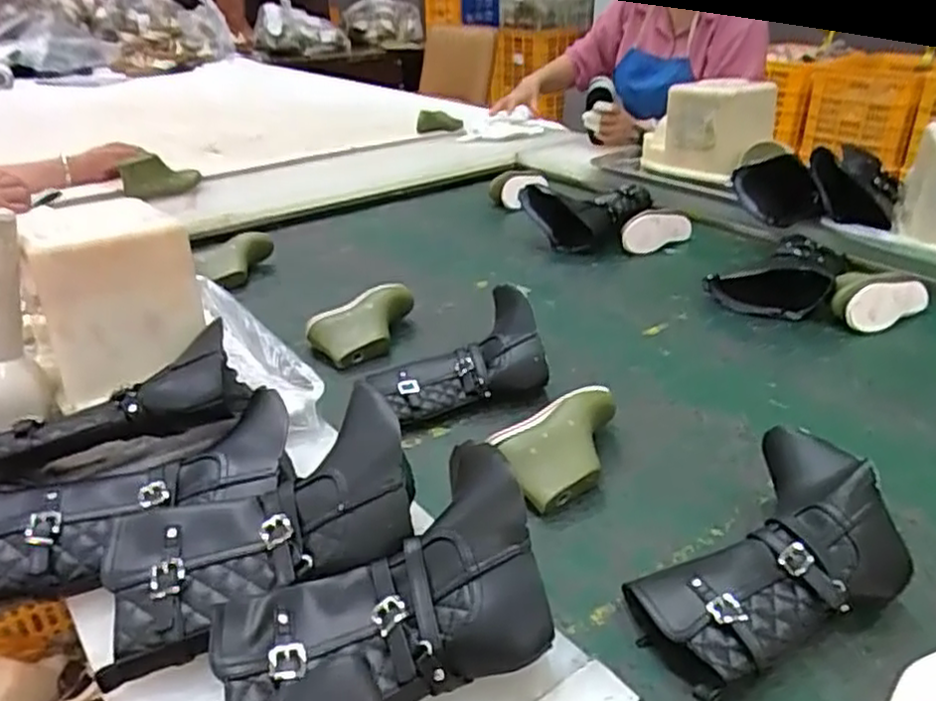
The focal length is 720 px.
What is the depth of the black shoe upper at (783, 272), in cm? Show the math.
Edges: (730, 309), (841, 255)
Real span ≈ 17.9 cm
Apparent span = √((841 − 730)² + (309 − 255)²) = 123 px
Depth = focal length × real span / apparent span = 720 × 17.9 / 123 = 104.8 cm
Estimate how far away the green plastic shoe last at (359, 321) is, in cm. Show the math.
Edges: (311, 347), (413, 298)
Real span ≈ 14.4 cm
Apparent span = √((413 − 311)² + (347 − 298)²) = 113 px
Depth = focal length × real span / apparent span = 720 × 14.4 / 113 = 91.8 cm
